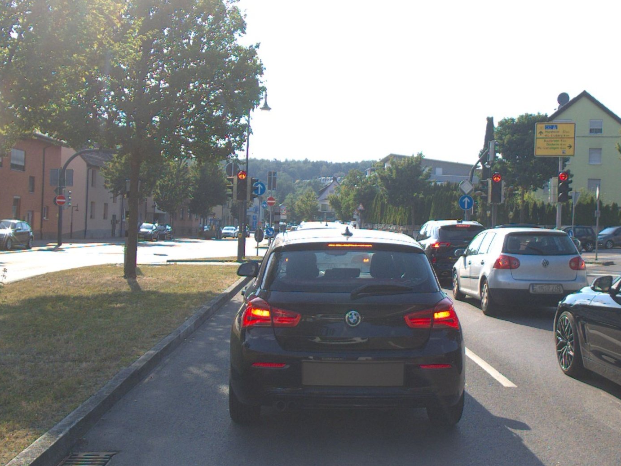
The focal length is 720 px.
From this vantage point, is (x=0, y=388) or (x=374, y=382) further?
(x=0, y=388)

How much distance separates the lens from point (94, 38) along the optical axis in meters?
6.81

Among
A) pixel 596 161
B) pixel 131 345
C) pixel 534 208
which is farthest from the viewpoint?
pixel 596 161

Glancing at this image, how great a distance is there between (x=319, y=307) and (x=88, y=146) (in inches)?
604

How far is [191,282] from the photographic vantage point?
1703 cm

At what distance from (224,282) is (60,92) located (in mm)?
10727

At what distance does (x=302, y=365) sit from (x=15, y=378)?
293 centimetres

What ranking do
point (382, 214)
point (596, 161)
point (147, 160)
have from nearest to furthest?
point (147, 160), point (596, 161), point (382, 214)

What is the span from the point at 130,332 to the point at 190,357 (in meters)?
1.22

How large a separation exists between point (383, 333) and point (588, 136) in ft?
228

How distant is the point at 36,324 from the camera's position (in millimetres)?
9625

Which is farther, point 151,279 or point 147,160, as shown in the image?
point 151,279

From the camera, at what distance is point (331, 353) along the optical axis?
4796mm

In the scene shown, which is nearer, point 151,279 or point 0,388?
point 0,388

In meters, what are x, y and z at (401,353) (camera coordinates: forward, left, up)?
(4.81, -0.60, -0.76)

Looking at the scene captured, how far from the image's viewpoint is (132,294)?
46.0ft

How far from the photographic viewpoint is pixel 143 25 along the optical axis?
745cm

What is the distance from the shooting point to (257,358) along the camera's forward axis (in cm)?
488

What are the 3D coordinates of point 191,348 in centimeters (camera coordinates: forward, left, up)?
(883, 143, -133)

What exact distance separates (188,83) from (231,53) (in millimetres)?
1337

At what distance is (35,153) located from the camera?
5112 cm

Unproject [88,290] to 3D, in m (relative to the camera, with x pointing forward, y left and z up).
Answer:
(14.74, 4.50, -1.10)

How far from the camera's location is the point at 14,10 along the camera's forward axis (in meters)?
6.20
